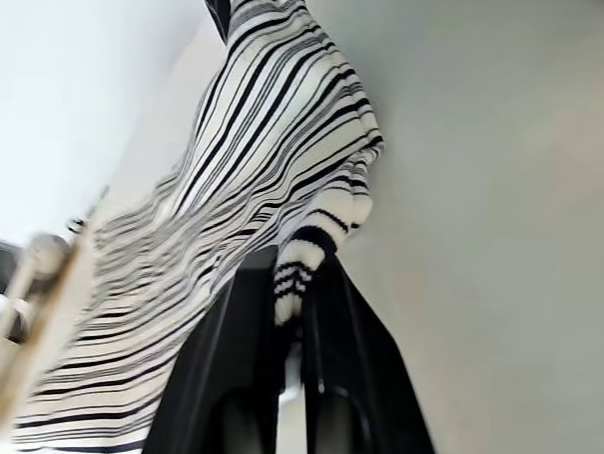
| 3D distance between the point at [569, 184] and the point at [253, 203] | 147 mm. |
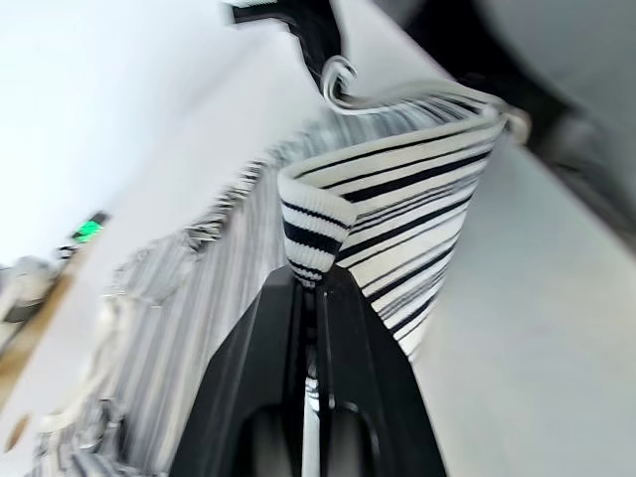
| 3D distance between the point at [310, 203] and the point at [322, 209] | 3 mm. |
